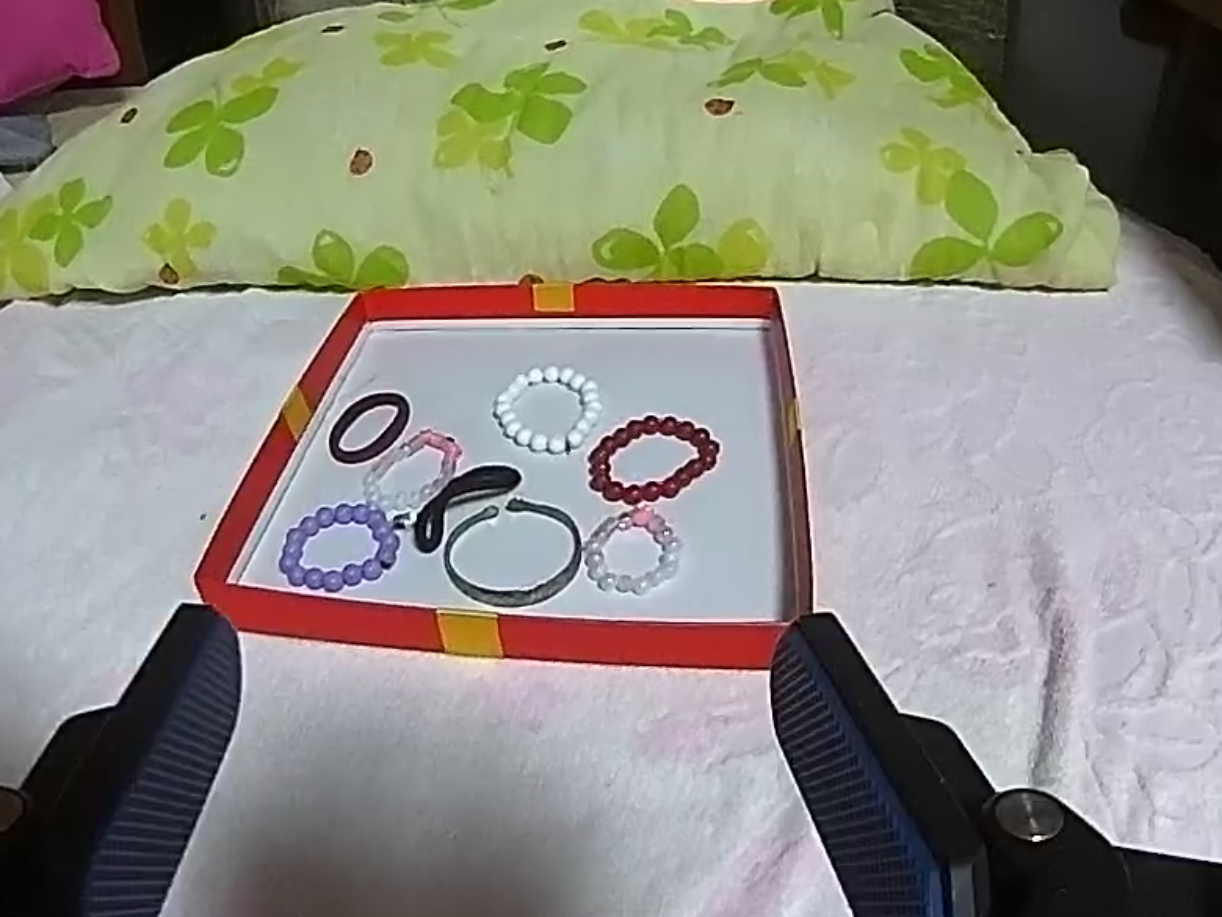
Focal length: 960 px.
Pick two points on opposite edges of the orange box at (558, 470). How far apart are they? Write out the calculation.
True span ≈ 27.9 cm
Opposite edges: (252, 459), (802, 479)
Span in the image = sqrt((802 - 252)^2 + (479 - 459)^2) = 550 px
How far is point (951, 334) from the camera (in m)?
0.569
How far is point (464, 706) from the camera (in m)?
0.372
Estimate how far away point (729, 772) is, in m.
0.330
